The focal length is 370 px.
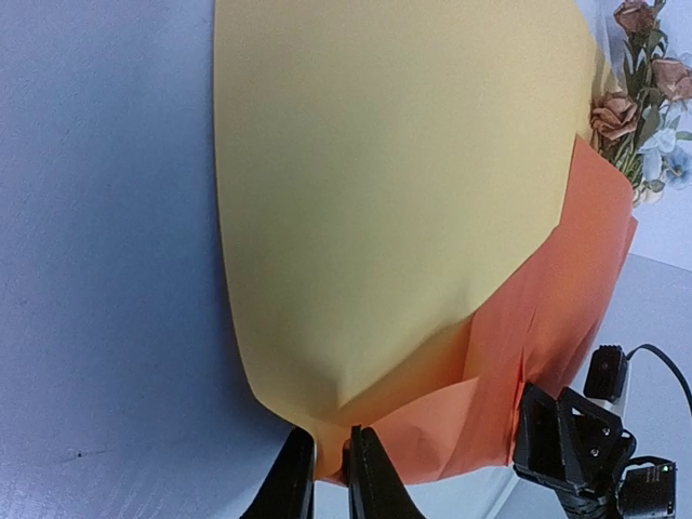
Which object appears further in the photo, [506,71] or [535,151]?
[535,151]

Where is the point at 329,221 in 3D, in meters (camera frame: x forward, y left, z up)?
(0.085, 0.002, 0.007)

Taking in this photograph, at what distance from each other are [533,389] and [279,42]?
0.292 m

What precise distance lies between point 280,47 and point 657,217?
787 mm

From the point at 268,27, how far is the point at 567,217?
0.810 ft

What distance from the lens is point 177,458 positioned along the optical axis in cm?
7.1

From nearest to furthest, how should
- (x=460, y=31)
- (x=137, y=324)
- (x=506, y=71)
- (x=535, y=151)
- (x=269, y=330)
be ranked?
(x=137, y=324) → (x=269, y=330) → (x=460, y=31) → (x=506, y=71) → (x=535, y=151)

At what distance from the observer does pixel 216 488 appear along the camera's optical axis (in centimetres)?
8.1

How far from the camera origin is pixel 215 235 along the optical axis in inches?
2.65

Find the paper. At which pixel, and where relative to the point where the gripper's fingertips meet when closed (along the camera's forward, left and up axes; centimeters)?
(378, 216), offset (0.3, -1.1, 6.1)

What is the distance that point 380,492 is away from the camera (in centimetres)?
6.1

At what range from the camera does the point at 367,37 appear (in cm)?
7.8

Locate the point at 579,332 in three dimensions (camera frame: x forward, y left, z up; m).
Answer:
(0.271, -0.213, -0.070)

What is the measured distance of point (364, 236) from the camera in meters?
0.094

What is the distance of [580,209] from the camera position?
23.7cm

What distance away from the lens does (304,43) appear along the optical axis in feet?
0.222

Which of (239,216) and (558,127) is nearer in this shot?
(239,216)

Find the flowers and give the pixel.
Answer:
(638, 97)

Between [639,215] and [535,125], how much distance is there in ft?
2.114
